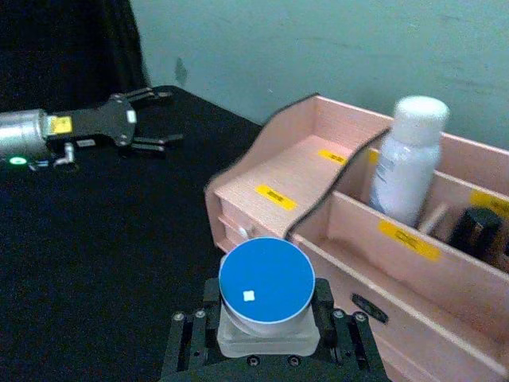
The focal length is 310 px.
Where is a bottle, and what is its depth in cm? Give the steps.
Location: (409, 158)
Opposite edges: (388, 215), (430, 98)
Size in the image = sqrt((430 - 388)**2 + (215 - 98)**2) = 124 px
Actual size ~ 9.9 cm
Distance from the camera = focal length * actual size / size in the image = 310 * 9.9 / 124 = 24.8 cm
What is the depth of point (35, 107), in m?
0.81
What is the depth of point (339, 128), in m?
0.39
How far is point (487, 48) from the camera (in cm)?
31.0
